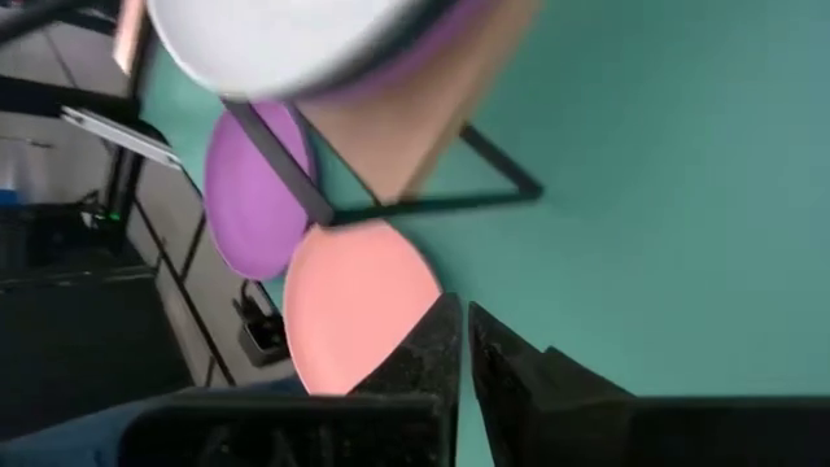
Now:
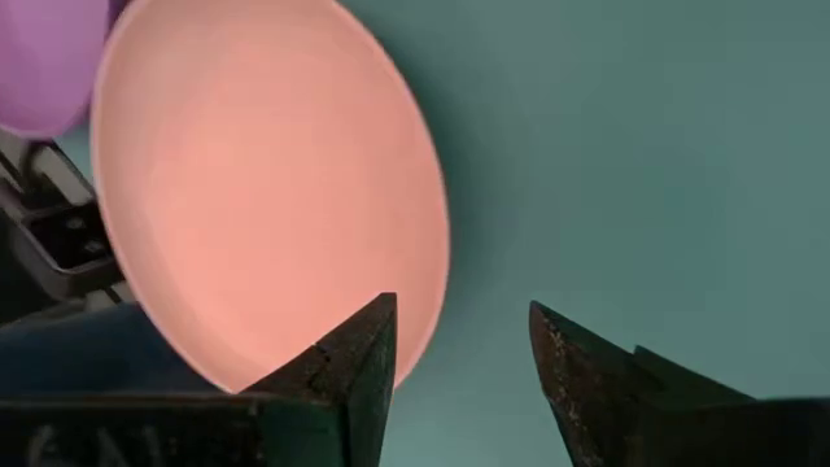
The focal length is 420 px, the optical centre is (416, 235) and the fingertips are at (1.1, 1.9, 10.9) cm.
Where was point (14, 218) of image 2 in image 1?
[240, 321]
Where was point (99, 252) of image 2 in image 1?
[278, 342]
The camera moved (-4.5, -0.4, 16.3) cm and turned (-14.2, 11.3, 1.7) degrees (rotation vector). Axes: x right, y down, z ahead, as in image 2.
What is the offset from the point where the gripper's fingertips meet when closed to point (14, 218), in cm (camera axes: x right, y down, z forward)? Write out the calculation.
Match in image 1: (240, 321)
Lens distortion: small
Without the rotation = (240, 321) rotated by (14.2, -11.3, -1.7) degrees = (139, 226)
Parallax in x = 139 - 14 = 125 px
Pixels from centre = 139 - 416 = -277 px
Depth = (focal length * move right - pixels from centre * move ahead) / parallax = (420 * (-4.5) - (-277) * 16.3) / 125 = (-1890 - (-4515.1)) / 125 = 2625.1 / 125 = 21.0 cm
Right of the camera ~ -20.3 cm
Down from the camera ~ -0.9 cm
Offset = (right, down, depth) - fingertips = (-20.3, -0.9, 21.0) - (1.1, 1.9, 10.9) = (-21.4, -2.8, 10.1) cm
Would closing now pinch that exact spot? no
